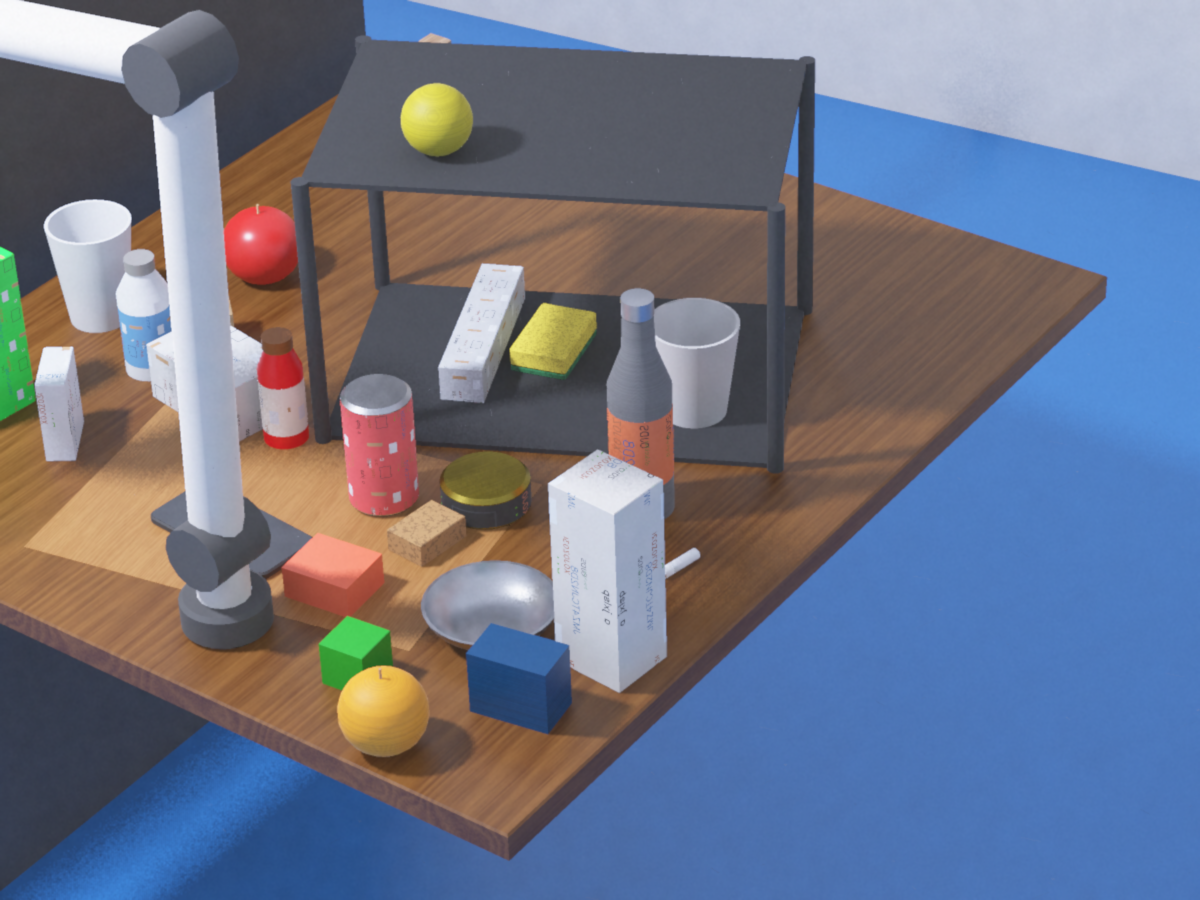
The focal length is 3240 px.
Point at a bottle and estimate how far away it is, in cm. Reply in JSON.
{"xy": [142, 310], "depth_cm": 318.5}
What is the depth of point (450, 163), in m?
2.99
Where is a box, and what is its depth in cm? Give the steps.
Position in the image: (609, 568)
Opposite edges: (604, 453), (613, 689)
Size in the image = √((613 - 604)² + (689 - 453)²) = 236 px
True size ≈ 20.9 cm
Distance = focal length · true size / size in the image = 3240 · 20.9 / 236 = 286.9 cm
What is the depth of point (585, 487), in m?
2.73
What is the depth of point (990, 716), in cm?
398.7
